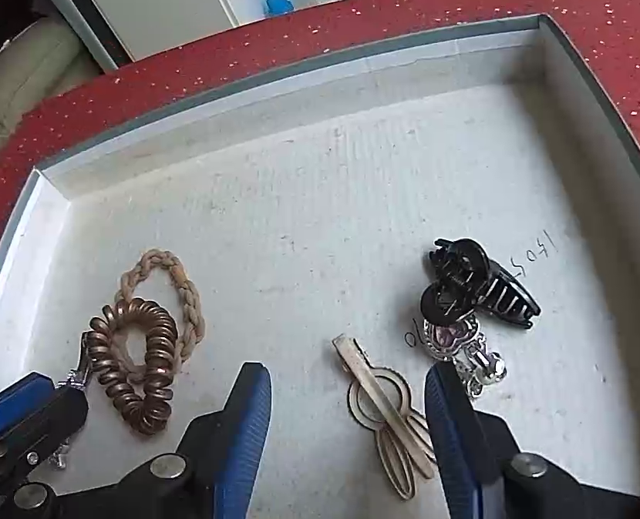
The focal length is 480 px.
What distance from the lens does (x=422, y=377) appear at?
0.474 feet

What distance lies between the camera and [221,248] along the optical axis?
0.203 metres

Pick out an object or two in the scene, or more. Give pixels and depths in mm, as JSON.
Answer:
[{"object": "silver clip", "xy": [463, 349], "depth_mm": 140}, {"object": "gold hair clip", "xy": [385, 418], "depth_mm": 139}]

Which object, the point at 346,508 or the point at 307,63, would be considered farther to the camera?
the point at 307,63

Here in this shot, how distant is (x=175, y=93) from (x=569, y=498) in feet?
1.047

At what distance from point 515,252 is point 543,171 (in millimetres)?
40

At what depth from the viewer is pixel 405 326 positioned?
15.6 cm

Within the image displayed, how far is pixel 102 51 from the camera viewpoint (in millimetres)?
910

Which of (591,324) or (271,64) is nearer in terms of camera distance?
(591,324)

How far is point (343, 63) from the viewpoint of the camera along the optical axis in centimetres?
20.1

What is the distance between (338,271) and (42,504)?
0.130 metres

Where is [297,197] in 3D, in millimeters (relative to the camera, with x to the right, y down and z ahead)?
(-10, -27, 204)

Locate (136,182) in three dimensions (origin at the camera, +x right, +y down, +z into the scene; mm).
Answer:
(-104, -44, 253)

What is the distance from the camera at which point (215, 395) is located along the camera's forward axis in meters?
0.166

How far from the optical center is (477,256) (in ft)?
0.455

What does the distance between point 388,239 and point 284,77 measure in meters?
0.093

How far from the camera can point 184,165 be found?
24.4cm

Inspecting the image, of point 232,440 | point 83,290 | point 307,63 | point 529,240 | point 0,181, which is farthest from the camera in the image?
point 0,181
